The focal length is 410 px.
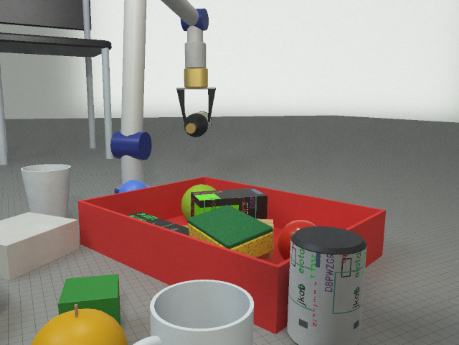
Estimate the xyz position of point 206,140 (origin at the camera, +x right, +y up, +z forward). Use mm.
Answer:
(-134, 189, 2410)

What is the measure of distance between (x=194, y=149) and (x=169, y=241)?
1.482 m

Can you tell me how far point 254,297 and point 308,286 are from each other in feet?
0.258

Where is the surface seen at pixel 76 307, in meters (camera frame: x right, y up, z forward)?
(-0.122, -0.107, 0.323)

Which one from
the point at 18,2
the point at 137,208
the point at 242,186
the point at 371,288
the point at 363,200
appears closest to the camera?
the point at 371,288

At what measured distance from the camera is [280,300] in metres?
0.429

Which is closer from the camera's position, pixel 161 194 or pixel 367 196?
pixel 161 194

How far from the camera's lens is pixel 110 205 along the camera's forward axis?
2.352ft

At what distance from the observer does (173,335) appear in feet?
0.902

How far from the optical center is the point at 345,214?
2.236 ft

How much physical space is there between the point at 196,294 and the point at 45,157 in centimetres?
150.5

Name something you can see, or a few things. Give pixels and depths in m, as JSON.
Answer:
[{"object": "bottle", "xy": [197, 123], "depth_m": 1.271}, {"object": "can", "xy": [325, 286], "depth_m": 0.379}]

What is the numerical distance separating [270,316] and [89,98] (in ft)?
5.688

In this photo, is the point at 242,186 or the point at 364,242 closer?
the point at 364,242

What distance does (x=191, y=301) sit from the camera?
0.345m

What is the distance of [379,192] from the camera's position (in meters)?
1.095

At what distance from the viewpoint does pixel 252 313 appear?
0.983ft

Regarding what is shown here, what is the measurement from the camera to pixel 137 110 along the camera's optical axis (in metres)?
0.928
